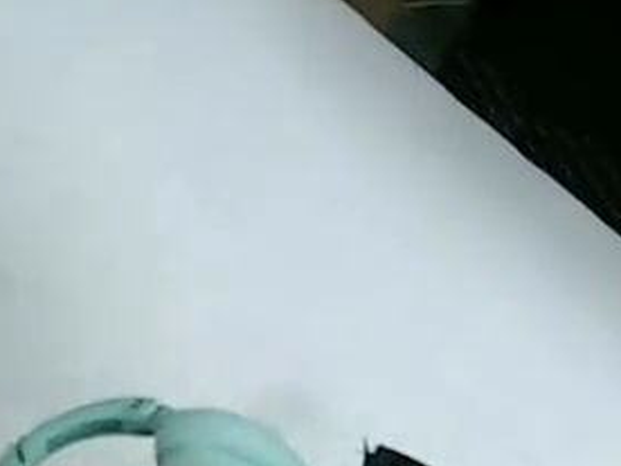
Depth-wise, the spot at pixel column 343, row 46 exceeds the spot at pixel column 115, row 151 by 72 millimetres.
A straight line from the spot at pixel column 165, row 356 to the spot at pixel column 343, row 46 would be 193 millimetres long.
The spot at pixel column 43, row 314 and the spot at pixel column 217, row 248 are 72 millimetres apart.
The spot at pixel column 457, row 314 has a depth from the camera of 417 millimetres.
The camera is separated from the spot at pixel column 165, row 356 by 371 millimetres.
